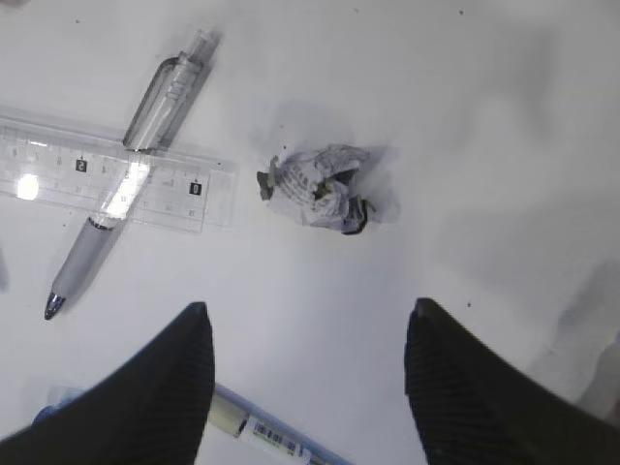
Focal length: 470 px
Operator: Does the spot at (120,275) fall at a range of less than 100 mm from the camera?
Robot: No
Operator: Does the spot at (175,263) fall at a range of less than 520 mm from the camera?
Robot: Yes
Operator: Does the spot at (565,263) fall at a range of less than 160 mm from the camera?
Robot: No
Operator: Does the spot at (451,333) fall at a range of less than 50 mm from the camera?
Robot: No
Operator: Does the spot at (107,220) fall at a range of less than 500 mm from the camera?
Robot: Yes
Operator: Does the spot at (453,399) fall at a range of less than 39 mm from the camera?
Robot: No
